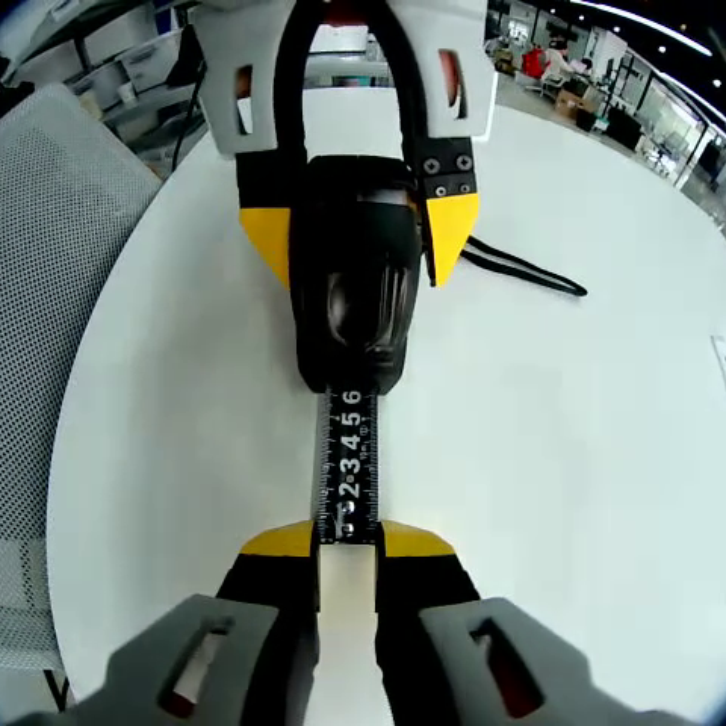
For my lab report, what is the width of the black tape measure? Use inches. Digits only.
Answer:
0.9
